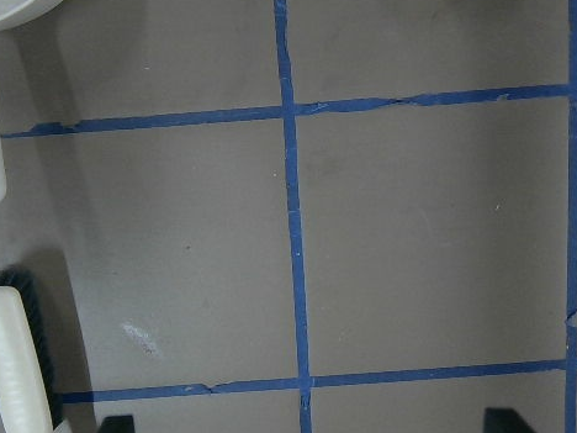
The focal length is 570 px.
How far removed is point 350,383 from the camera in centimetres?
51.3

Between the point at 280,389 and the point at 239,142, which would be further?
the point at 280,389

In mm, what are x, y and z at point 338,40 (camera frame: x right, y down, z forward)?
(40, -143, 468)

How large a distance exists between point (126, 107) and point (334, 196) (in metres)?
0.189

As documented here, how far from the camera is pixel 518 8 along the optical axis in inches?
18.51

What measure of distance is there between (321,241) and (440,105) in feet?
0.490

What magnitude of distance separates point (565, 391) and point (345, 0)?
0.390 m

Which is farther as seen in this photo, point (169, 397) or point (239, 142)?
point (169, 397)

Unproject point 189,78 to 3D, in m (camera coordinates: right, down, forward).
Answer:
(-0.082, -0.113, 0.468)

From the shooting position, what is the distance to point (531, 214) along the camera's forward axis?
496 millimetres

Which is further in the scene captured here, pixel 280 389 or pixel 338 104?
pixel 280 389

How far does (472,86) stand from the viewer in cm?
47.8

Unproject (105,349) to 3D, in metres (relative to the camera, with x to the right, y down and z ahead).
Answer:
(-0.162, 0.118, 0.500)

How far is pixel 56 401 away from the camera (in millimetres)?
504

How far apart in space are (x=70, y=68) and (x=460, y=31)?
0.319 meters

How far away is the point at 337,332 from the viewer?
505 mm

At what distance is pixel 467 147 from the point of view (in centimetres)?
48.5

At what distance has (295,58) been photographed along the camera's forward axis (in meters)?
0.469

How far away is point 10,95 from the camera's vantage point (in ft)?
1.526

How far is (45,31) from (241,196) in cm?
20.9

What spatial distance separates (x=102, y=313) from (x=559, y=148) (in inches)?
16.24
